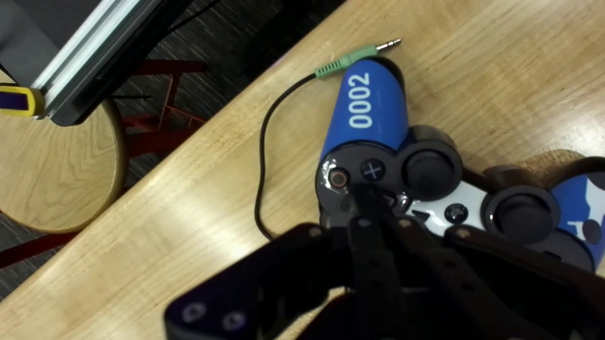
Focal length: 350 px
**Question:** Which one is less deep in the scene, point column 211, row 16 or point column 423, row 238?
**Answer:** Point column 423, row 238

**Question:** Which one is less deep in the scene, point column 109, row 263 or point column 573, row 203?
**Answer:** Point column 573, row 203

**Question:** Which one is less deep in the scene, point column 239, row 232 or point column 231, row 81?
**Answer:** Point column 239, row 232

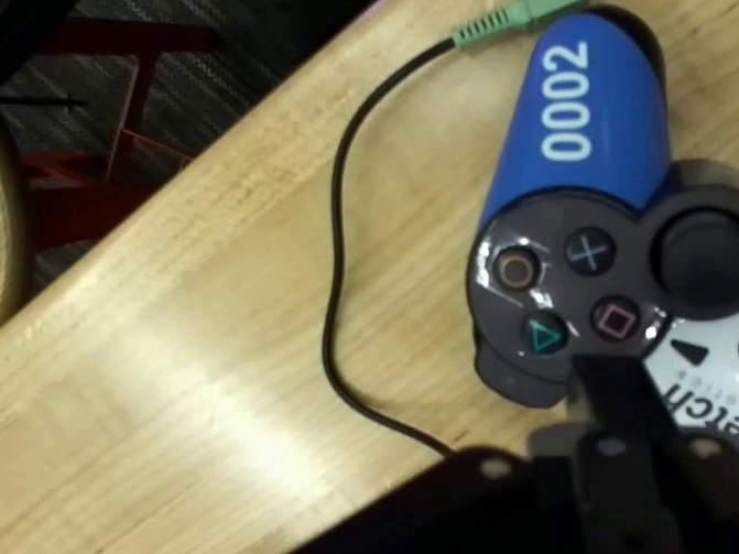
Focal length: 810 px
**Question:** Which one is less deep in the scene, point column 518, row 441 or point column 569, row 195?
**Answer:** Point column 569, row 195

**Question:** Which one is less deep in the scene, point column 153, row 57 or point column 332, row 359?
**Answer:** Point column 332, row 359

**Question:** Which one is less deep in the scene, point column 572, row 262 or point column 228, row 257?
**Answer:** Point column 572, row 262

